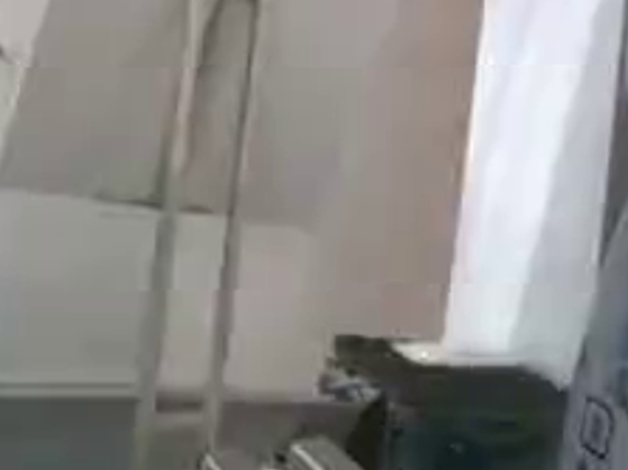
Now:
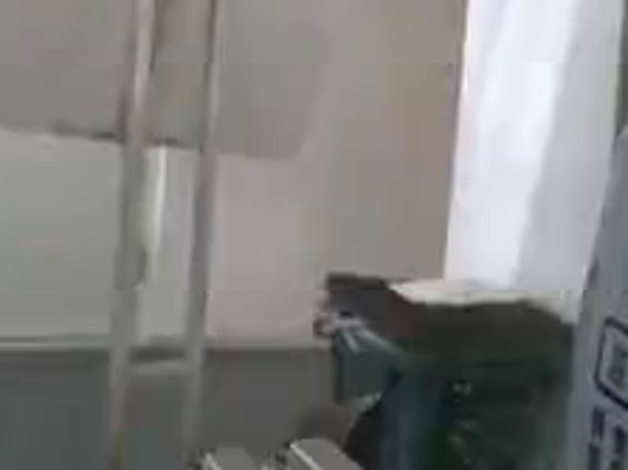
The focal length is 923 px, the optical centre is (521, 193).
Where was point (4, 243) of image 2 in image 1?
[19, 293]
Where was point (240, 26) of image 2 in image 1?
[268, 105]
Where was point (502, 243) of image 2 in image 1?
[499, 314]
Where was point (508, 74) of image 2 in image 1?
[510, 151]
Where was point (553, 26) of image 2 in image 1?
[553, 109]
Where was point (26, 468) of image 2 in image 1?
out of view
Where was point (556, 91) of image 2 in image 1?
[554, 169]
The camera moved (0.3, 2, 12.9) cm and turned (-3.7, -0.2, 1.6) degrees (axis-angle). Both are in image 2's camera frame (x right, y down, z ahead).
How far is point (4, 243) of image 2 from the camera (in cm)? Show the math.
In image 1: (19, 293)
Lens distortion: too large to triangulate
Depth by eye ≈ 290.5 cm
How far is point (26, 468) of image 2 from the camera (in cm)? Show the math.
In image 1: out of view, so can't triangulate
Depth by eye ≈ 184.9 cm
